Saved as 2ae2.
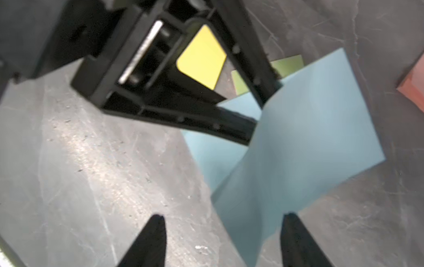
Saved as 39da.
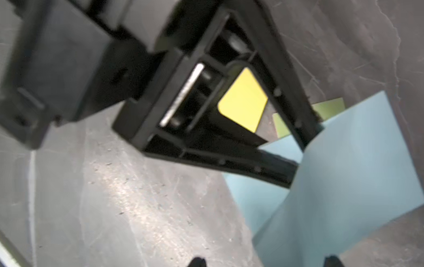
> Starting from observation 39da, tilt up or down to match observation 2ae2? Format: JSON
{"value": "down"}
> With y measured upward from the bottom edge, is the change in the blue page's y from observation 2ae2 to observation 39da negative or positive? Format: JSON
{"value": "negative"}
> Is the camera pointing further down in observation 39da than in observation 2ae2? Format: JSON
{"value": "no"}
